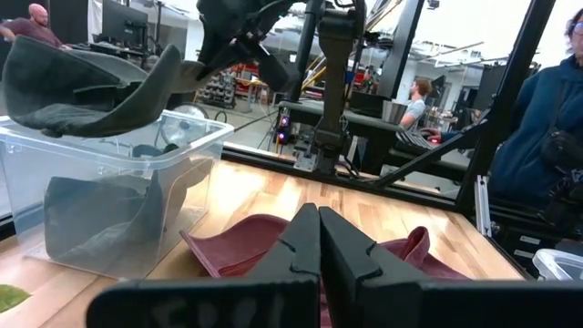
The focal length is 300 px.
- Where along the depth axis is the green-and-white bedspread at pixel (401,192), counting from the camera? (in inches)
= Green-and-white bedspread not found
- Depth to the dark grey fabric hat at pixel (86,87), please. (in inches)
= 11.3
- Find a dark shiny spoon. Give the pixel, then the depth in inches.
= Dark shiny spoon not visible
